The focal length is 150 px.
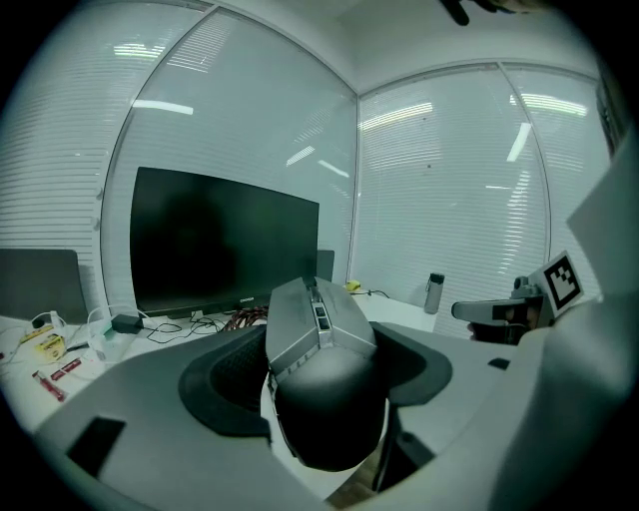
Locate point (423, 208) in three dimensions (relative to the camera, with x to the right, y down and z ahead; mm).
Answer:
(593, -256, 736)

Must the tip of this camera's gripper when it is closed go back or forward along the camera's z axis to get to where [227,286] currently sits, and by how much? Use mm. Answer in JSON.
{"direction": "forward", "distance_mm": 279}

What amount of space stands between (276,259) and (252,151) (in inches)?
18.37

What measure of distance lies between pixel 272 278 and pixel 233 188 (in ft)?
1.021

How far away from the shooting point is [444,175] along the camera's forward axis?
0.631 meters

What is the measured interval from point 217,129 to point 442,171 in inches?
43.13

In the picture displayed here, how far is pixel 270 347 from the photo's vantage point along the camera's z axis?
0.246 feet

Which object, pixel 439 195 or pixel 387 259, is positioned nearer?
pixel 439 195

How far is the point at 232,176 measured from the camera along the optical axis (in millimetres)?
495

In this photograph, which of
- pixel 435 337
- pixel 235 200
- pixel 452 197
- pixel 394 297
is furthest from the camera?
pixel 394 297

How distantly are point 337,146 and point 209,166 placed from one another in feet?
2.568

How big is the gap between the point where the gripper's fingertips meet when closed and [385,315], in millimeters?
638

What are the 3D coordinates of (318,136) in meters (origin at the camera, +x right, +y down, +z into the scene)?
(-0.006, -0.679, 0.745)

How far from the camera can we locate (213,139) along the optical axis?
0.413m

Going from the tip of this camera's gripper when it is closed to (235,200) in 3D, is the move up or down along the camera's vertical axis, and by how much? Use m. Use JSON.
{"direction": "up", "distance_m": 0.205}

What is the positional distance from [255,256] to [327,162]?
722 mm

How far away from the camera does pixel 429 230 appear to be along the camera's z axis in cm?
72.0

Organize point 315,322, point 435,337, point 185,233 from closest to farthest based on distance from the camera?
point 435,337
point 315,322
point 185,233

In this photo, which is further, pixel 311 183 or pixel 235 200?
pixel 311 183

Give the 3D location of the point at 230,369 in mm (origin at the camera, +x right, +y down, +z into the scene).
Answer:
(-46, 60, 59)

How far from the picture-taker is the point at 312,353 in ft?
0.271

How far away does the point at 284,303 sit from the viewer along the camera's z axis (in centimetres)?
10.5

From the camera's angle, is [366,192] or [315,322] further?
[366,192]

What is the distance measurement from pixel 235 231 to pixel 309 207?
0.303m

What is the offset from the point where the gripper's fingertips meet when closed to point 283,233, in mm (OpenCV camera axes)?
(-133, -124, 404)

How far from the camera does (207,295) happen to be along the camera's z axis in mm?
349

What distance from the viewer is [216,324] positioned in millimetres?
418
